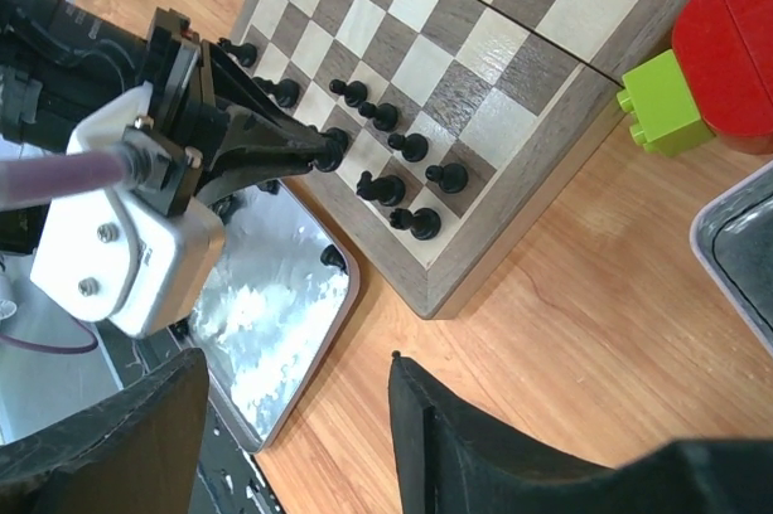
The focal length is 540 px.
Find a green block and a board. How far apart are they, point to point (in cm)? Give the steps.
Green block: pixel (670, 131), depth ≈ 20.9 cm
Board: pixel (502, 91), depth ≈ 26.5 cm
Offset in the image plane ≈ 6.0 cm
Depth offset = 26.5 - 20.9 = 5.6 cm
Total distance = √(offset in the image plane² + depth offset²) = √(6.0² + 5.6²) = 8.2 cm
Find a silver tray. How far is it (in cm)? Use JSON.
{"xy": [276, 301], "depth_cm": 40.9}
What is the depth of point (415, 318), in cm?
32.9
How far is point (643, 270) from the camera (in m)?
0.243
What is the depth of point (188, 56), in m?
0.180
